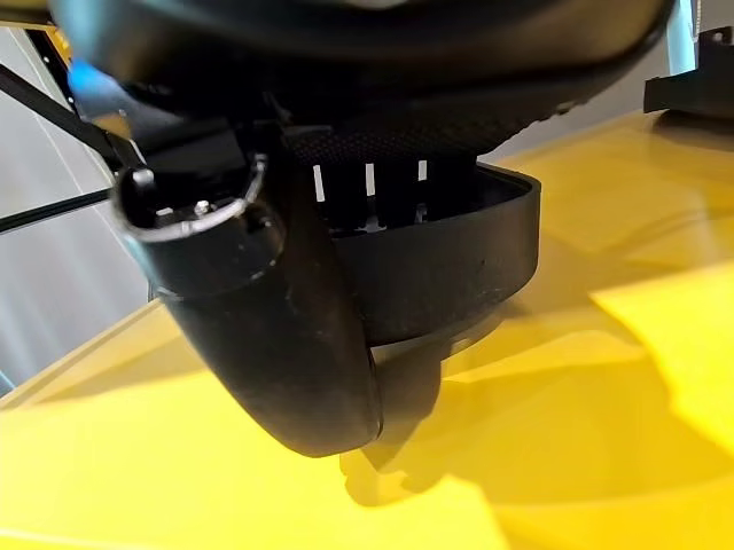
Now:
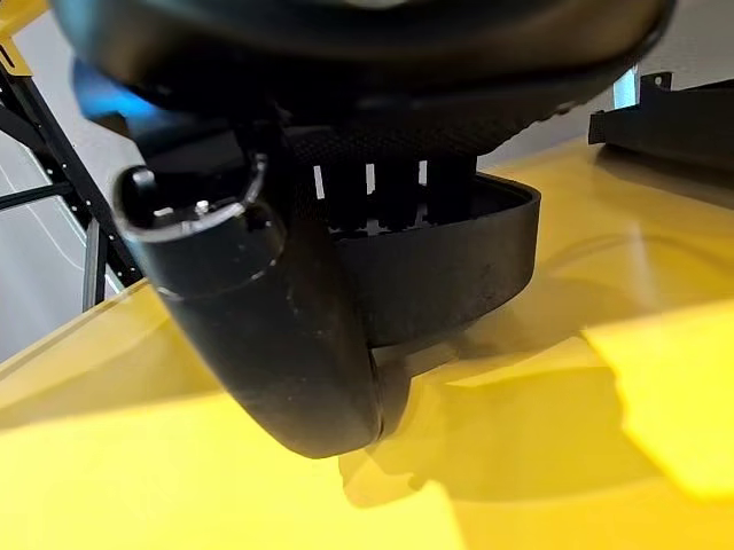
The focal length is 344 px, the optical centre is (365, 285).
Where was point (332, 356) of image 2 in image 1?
on the gripper
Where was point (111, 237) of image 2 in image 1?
hidden
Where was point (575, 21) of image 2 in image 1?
on the gripper
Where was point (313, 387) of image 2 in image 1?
on the gripper
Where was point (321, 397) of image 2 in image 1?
on the gripper
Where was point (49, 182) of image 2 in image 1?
[114, 185]
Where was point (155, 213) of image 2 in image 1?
on the gripper
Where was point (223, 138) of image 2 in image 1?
on the gripper
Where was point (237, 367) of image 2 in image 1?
on the gripper
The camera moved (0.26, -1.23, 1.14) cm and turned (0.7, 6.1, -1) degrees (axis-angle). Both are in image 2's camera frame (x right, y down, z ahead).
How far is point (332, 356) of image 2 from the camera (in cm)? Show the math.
In image 1: it moves with the camera, so can't triangulate
Estimated depth ≈ 6.5 cm
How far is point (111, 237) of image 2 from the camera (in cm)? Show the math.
In image 1: hidden, so can't triangulate
Estimated depth ≈ 55.2 cm
